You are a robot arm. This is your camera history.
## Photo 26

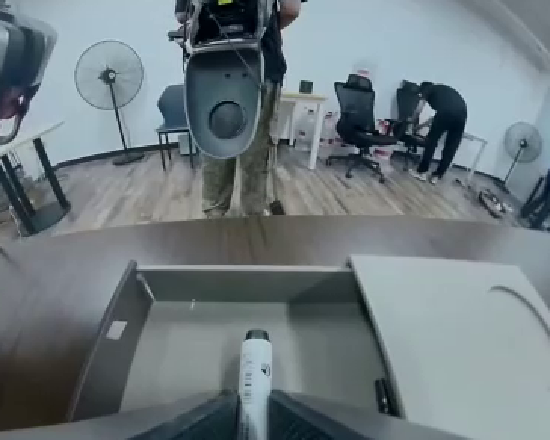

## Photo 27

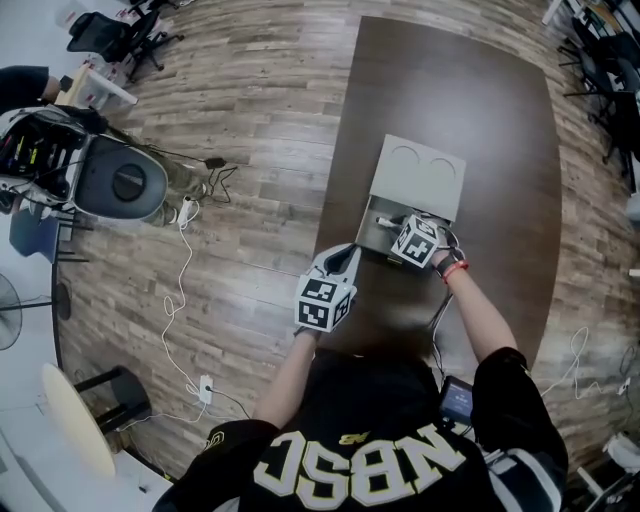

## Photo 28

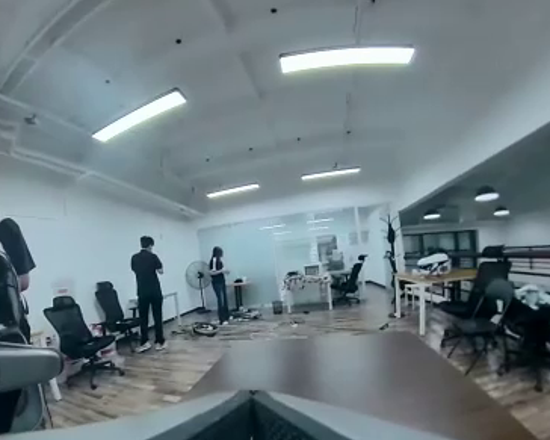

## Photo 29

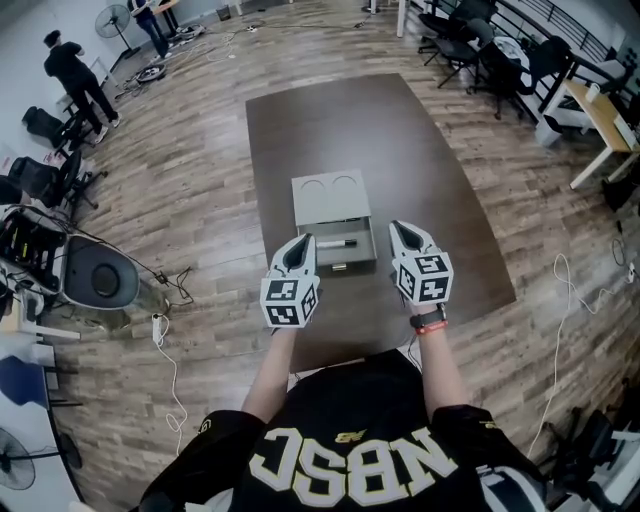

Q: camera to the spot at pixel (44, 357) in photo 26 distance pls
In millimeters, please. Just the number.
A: 95
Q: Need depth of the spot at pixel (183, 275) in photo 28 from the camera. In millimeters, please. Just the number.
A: 5092
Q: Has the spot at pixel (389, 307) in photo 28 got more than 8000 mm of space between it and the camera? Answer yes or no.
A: No
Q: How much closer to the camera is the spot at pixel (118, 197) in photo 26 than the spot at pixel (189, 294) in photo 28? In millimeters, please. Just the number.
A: 3283
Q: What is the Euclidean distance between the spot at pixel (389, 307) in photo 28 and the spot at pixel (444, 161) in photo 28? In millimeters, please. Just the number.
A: 2640
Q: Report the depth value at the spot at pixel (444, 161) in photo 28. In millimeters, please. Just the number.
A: 3099
